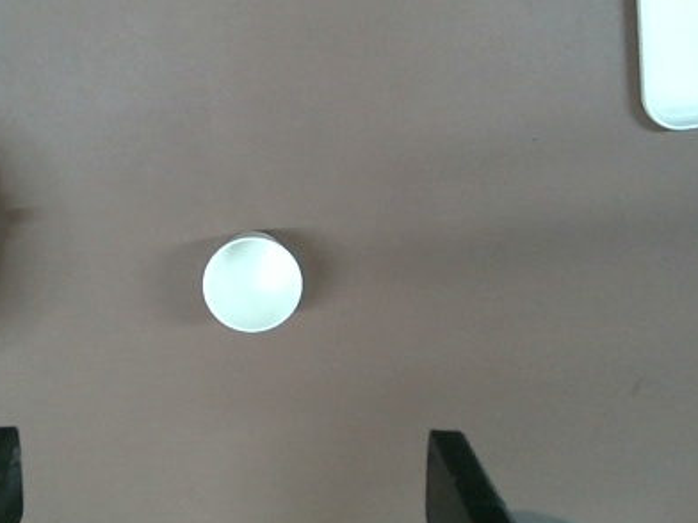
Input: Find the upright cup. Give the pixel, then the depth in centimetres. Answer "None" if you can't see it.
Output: (251,285), 54cm
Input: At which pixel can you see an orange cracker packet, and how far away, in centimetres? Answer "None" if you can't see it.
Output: None
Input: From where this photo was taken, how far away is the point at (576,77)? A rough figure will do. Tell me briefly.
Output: The depth is 62cm.
